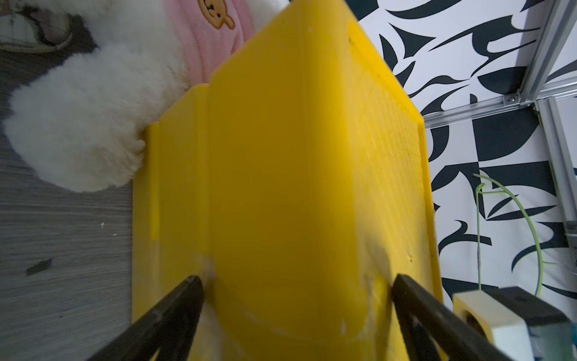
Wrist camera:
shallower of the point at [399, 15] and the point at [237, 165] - the point at [237, 165]
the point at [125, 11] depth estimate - 14.8 cm
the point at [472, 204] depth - 61.4 cm
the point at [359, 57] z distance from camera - 8.7 cm
